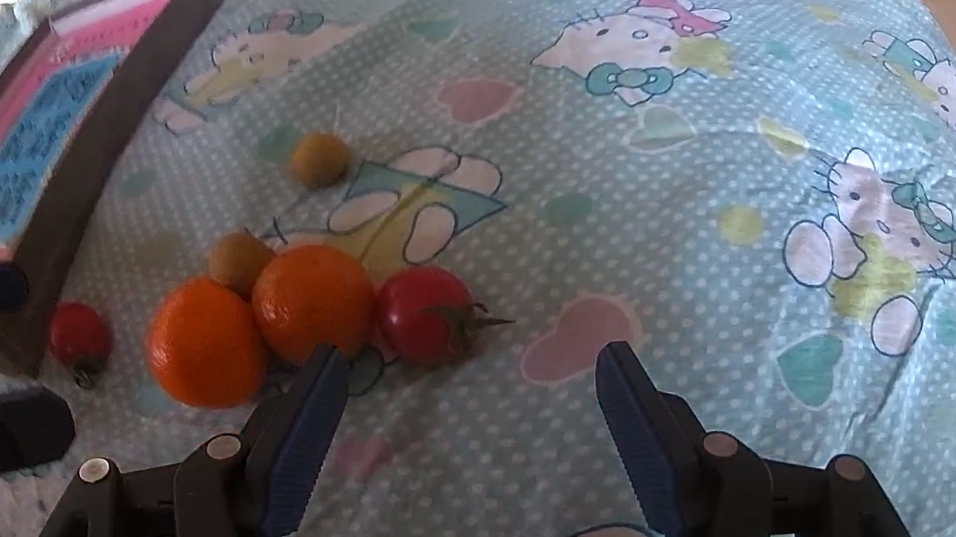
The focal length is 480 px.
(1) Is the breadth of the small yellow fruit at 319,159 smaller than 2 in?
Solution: yes
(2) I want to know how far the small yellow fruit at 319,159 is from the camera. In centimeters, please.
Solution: 18.4
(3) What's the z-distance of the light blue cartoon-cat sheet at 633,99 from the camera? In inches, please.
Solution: 7.9
